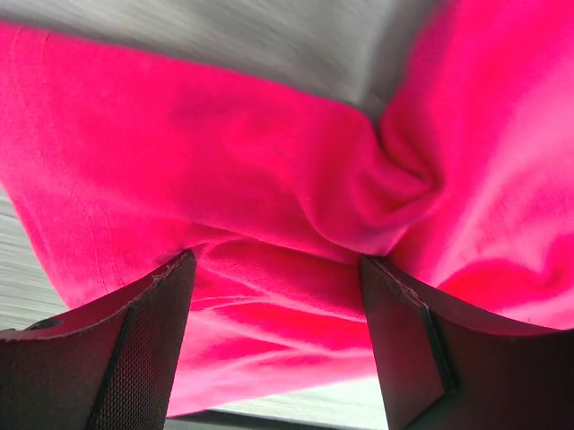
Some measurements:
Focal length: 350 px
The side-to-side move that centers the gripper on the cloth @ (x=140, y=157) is 4.6 cm left.
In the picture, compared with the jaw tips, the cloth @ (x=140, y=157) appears higher.
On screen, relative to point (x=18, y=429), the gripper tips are higher.
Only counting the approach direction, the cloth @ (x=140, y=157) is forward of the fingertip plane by 0.9 cm.
